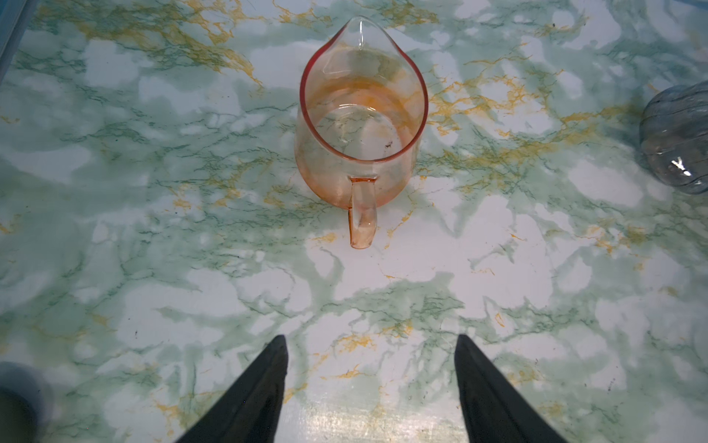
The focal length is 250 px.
the spot at pixel [485, 416] depth (centimeters) = 8
distance from the spot at pixel [174, 285] to the spot at pixel [324, 428] (centimeters) = 16
the spot at pixel [505, 341] distance from the spot at pixel [245, 16] (centimeters) = 37
measured depth of the spot at pixel [389, 343] (centimeters) = 21
foreground pick, the spot at pixel [324, 428] vs the spot at pixel [245, 16] = spot at pixel [324, 428]
the spot at pixel [505, 341] range from camera (centimeters) = 22
the spot at pixel [174, 285] distance from lens (centimeters) = 19
